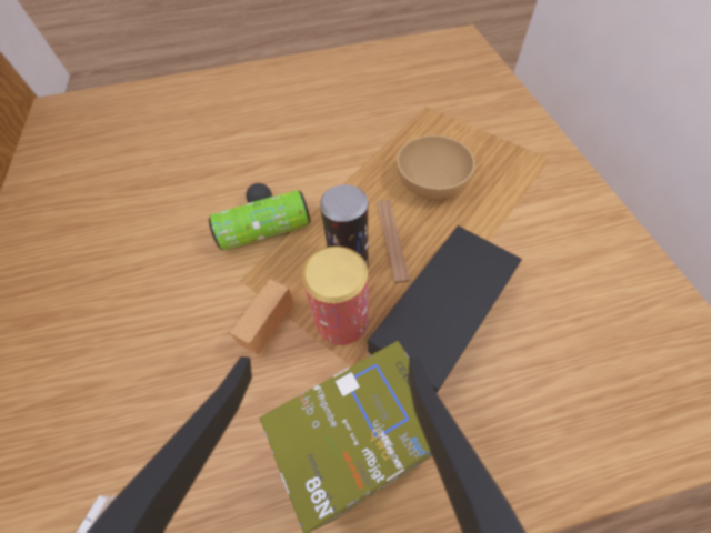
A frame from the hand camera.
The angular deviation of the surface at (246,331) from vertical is 90 deg.
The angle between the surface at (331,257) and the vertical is 90 deg.
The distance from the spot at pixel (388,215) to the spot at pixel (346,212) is 7 inches.
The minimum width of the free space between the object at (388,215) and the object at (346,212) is 1 inch.
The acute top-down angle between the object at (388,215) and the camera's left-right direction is 82 deg.
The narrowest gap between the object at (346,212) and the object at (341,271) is 1 inch.
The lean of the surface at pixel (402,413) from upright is 90 deg.
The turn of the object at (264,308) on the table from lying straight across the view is 62 deg.
